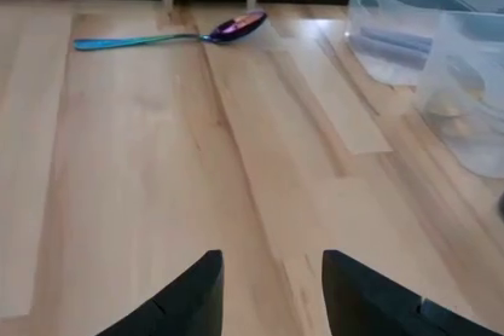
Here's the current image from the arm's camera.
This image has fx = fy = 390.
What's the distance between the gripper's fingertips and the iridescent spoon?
0.377 meters
